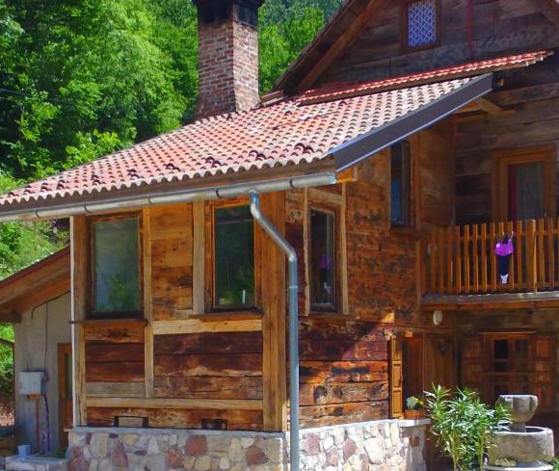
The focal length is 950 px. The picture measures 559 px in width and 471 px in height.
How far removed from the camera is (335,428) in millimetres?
10941

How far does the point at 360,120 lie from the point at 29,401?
23.5ft

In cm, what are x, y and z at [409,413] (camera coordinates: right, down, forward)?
(173, 238, 1254)

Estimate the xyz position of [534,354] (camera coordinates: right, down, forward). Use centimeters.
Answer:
(357, 167, 1305)

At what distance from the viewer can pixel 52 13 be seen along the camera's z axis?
28.5 metres

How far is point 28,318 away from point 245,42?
5661 millimetres

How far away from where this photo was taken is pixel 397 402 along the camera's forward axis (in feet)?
40.2

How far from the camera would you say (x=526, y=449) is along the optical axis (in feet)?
29.2

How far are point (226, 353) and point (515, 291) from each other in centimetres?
398

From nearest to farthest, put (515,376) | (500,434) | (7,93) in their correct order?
(500,434)
(515,376)
(7,93)

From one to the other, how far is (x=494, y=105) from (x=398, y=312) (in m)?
3.33

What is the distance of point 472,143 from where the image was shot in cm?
1373

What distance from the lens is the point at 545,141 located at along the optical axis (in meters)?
13.1

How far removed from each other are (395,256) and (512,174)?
94.5 inches

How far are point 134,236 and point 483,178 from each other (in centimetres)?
519

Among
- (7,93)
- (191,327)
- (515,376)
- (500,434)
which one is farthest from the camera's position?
(7,93)

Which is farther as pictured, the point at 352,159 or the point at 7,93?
the point at 7,93

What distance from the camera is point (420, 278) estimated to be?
42.2ft

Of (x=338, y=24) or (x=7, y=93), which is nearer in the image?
(x=338, y=24)

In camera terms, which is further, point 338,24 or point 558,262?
point 338,24

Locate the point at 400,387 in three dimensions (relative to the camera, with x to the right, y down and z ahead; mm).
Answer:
(1590, 2005, 12356)

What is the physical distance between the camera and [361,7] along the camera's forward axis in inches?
591

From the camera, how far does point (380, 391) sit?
12.0 m
